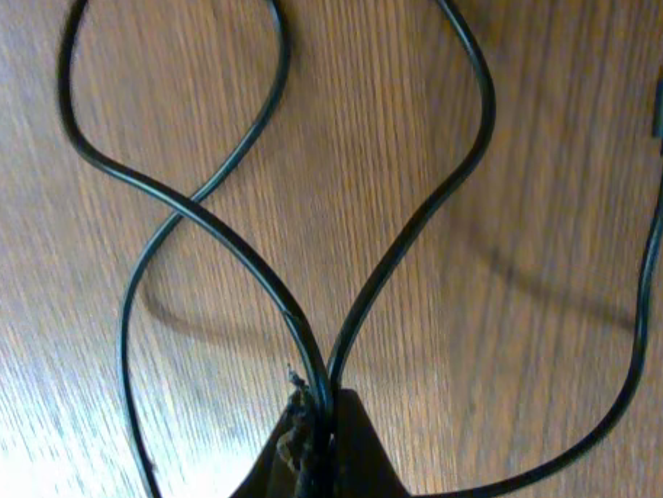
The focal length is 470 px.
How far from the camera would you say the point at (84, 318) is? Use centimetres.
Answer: The camera is 17.0 centimetres from the point at (84, 318).
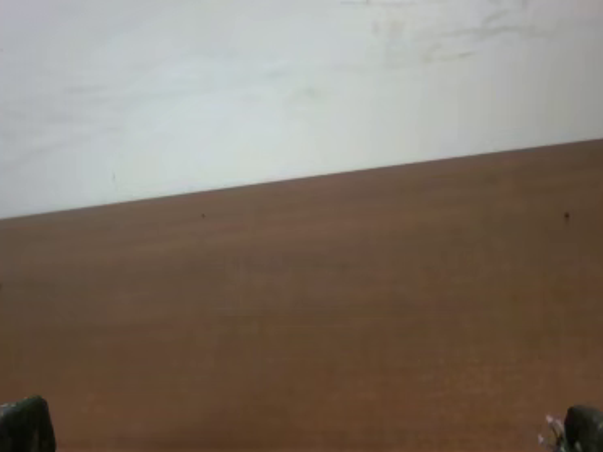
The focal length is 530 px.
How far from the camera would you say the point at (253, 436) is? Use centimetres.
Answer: The camera is 30.9 centimetres from the point at (253, 436).
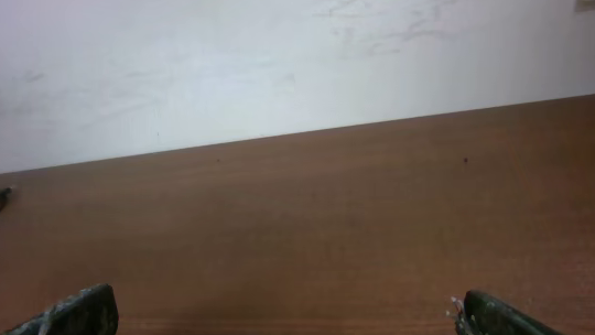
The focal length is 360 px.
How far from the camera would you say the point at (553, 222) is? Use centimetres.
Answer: The camera is 33.9 centimetres from the point at (553, 222).
